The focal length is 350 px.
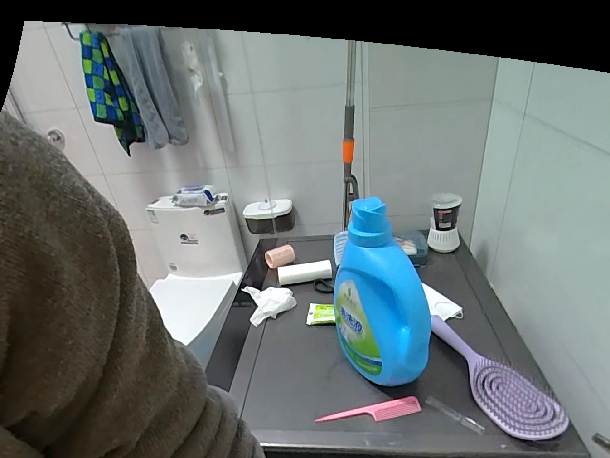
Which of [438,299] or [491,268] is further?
[491,268]

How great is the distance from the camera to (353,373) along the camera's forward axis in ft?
1.879

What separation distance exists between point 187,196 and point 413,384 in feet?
3.621

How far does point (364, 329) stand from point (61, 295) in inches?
16.84

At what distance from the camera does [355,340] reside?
0.539 metres

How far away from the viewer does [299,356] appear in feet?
2.105

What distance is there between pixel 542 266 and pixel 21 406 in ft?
3.096

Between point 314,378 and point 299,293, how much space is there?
0.215 m

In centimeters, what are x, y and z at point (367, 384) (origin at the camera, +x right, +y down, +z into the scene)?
(9.8, 24.3, 54.5)

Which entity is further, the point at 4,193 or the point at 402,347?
the point at 402,347

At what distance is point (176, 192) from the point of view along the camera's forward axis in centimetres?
138.5

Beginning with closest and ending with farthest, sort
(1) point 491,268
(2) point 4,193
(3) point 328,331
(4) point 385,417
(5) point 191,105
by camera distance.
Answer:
(2) point 4,193 < (4) point 385,417 < (3) point 328,331 < (1) point 491,268 < (5) point 191,105

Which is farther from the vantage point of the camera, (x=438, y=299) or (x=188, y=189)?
(x=188, y=189)

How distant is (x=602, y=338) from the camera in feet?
2.510

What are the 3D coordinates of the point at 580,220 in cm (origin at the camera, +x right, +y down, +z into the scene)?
(61.6, -2.0, 78.0)

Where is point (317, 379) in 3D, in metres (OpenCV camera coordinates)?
(0.022, 0.253, 0.586)

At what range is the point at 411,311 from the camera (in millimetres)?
468

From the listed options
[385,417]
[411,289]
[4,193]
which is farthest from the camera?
[385,417]

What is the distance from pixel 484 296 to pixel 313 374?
0.438m

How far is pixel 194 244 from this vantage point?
57.73 inches

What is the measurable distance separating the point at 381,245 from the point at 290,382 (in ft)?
0.993

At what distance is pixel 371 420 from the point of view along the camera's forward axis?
502 mm

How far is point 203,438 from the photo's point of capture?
9.13 inches
